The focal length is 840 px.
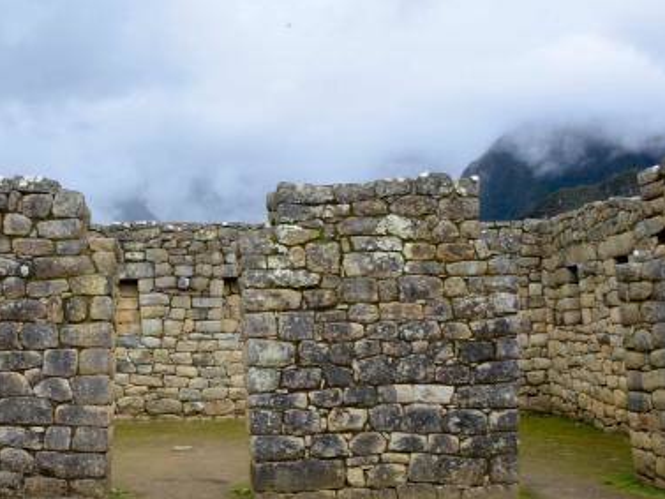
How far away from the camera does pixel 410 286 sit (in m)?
10.5

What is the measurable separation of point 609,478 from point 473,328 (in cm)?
361

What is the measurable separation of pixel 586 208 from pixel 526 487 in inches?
317

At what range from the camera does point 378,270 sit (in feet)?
34.2

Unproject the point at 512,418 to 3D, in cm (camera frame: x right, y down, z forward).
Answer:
(212, 205, 1046)

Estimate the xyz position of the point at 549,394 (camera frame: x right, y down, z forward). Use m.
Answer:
(4.84, 3.33, 20.02)

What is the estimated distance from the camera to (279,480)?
993cm

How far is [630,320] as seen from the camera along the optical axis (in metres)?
12.5

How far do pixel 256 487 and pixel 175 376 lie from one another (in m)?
9.86

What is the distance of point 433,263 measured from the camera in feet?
34.6

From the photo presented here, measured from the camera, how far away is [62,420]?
9.54m

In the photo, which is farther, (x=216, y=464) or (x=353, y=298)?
(x=216, y=464)

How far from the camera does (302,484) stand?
9.96m

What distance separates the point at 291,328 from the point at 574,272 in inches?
411

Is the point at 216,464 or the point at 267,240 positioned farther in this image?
the point at 216,464

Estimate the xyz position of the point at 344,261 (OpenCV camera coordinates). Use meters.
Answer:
(0.13, 0.16, 10.42)

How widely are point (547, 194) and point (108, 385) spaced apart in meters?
23.4

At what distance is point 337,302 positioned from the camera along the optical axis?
10.3 m

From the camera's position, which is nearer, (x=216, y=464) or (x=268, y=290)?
(x=268, y=290)

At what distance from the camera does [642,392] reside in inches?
478

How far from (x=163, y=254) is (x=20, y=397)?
10.2 m
